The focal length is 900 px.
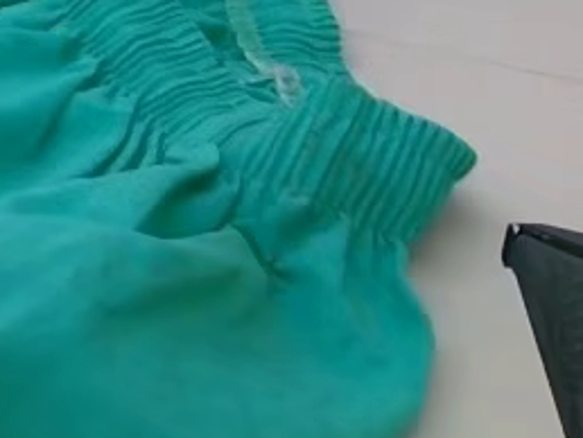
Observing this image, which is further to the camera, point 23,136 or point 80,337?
point 23,136

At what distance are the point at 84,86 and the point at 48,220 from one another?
7.7cm

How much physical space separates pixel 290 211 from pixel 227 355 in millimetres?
42

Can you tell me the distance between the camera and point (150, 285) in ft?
0.462

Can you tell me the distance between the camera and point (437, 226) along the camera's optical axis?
19.8cm

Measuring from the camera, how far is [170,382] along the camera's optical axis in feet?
0.445

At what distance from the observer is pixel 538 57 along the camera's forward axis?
27.9cm

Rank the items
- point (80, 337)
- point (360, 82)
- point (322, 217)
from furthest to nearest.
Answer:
point (360, 82)
point (322, 217)
point (80, 337)

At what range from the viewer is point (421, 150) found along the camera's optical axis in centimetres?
19.6

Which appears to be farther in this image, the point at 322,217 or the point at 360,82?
the point at 360,82

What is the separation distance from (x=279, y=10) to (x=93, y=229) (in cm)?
14.3

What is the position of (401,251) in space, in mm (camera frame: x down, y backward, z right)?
(6, -184, 21)

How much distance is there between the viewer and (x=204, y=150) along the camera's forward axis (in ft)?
0.614

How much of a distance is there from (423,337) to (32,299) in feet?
0.239

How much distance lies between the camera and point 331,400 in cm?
14.9

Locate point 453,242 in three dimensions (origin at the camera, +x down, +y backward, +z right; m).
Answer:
(0.005, -0.194, 0.033)

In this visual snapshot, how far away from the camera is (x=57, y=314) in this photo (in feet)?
0.418

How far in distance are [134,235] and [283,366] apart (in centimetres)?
3.3

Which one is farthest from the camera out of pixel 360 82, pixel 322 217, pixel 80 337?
pixel 360 82

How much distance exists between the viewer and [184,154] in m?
0.189

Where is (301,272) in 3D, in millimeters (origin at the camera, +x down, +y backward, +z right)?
(10, -173, 2)

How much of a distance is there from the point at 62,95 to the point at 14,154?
21 mm

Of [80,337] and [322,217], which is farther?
[322,217]
